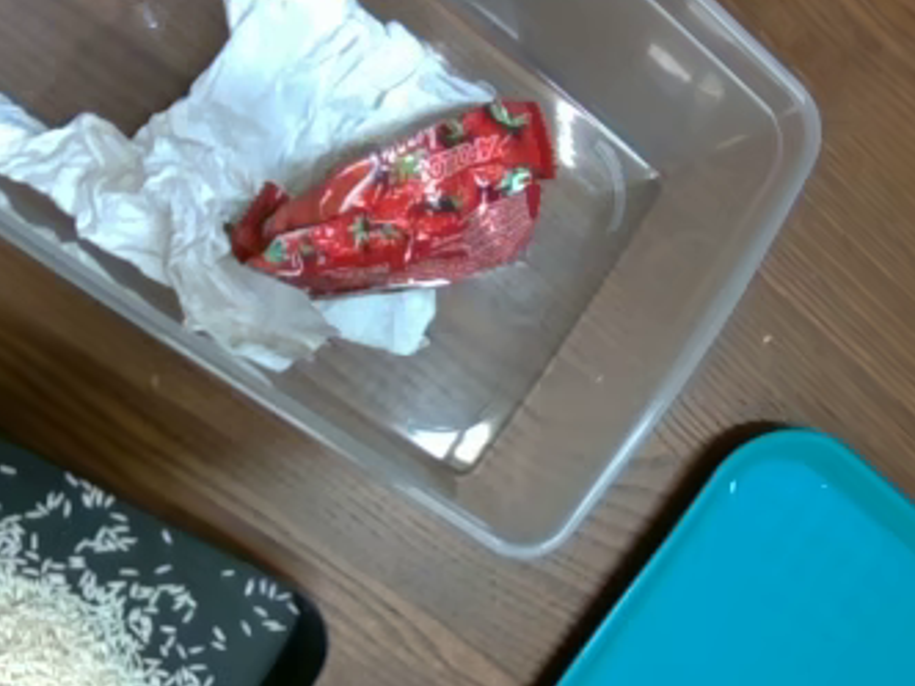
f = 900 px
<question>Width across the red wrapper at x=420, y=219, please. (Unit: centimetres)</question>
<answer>Around 4.9 centimetres, I'd say.</answer>
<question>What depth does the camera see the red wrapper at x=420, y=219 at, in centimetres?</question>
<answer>I'd say 30.8 centimetres.</answer>
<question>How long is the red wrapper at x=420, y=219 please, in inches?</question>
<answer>It's 4.4 inches long.</answer>
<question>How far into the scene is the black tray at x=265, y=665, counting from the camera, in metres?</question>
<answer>It's about 0.368 metres away.</answer>
